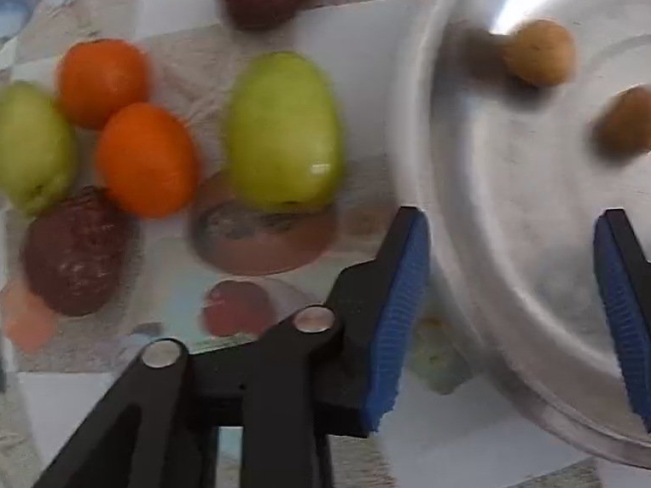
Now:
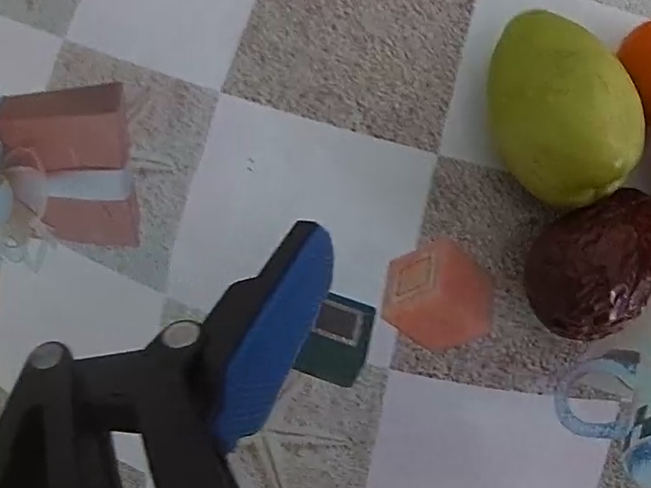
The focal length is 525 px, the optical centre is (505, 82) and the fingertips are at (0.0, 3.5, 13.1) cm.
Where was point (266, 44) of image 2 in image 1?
out of view
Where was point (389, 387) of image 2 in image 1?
[22, 386]
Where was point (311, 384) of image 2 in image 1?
out of view
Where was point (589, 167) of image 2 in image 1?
[13, 185]
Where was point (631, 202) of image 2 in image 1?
[78, 197]
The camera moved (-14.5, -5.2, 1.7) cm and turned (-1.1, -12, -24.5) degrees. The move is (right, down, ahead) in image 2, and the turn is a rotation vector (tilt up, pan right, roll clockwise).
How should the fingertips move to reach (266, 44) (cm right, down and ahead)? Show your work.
In image 1: out of view, so can't triangulate
Estimated depth ≈ 14.4 cm
Right of the camera ≈ -7.1 cm
Down from the camera ≈ -1.1 cm
From the fingertips = (right, down, depth) - fingertips = (-7.1, -1.1, 14.4) - (0.0, 3.5, 13.1) = (-7.1, -4.6, 1.3) cm
Would closing now pinch that exact spot? no
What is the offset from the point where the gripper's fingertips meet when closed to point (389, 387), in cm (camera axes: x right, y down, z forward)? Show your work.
In image 1: (22, 386)
Lens distortion: too large to triangulate
Estimated depth ≈ 12.2 cm
Right of the camera ≈ -3.1 cm
Down from the camera ≈ 8.2 cm
From the fingertips = (right, down, depth) - fingertips = (-3.1, 8.2, 12.2) - (0.0, 3.5, 13.1) = (-3.1, 4.7, -0.9) cm
Would closing now pinch that exact spot? no
